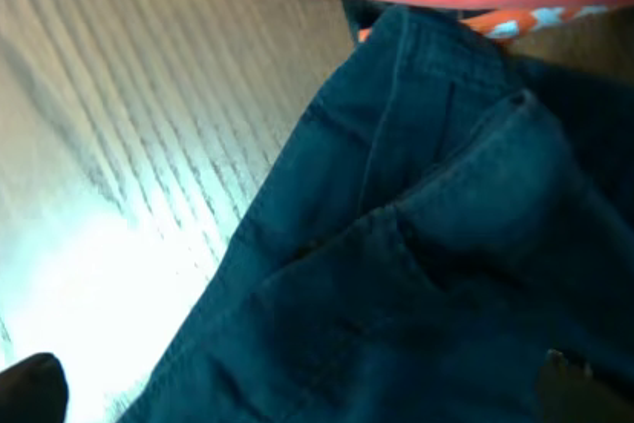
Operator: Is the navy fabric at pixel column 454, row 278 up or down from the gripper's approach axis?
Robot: down
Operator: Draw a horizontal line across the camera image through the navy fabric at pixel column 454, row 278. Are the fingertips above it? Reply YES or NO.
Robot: NO
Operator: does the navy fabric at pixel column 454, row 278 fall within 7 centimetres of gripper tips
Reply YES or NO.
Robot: NO
